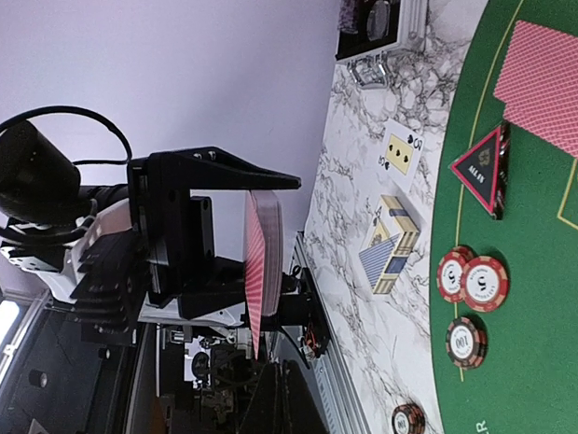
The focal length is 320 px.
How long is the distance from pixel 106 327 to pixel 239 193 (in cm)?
60.4

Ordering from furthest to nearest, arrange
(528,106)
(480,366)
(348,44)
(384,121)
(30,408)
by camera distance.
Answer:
(30,408)
(348,44)
(384,121)
(480,366)
(528,106)

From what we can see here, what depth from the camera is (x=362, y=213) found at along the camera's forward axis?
433 mm

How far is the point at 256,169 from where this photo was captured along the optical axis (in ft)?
0.667

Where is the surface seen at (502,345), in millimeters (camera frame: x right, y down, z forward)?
(148, 89, 176)

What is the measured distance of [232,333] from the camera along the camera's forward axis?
145.1cm

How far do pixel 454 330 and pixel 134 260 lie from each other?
23.0 cm

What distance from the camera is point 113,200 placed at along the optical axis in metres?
0.202

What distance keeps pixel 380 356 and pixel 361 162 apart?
0.259 meters

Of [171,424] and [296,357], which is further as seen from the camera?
[171,424]

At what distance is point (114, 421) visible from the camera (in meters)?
3.261

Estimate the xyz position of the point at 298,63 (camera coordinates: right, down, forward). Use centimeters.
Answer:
(2.1, -30.1, 58.2)

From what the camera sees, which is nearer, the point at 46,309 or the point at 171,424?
the point at 46,309

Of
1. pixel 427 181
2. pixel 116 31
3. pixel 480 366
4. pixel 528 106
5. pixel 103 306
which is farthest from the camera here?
pixel 116 31

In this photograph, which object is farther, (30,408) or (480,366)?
(30,408)

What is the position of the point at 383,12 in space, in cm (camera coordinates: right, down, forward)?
(12.1, -25.6, 33.7)

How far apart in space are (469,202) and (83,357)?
5.226 m

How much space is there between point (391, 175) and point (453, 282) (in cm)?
16.7

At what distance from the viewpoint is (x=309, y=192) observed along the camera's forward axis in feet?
2.389

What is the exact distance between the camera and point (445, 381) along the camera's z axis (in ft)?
0.747

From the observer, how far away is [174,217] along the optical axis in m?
0.189

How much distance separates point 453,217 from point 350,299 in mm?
240

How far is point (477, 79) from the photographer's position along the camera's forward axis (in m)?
0.213
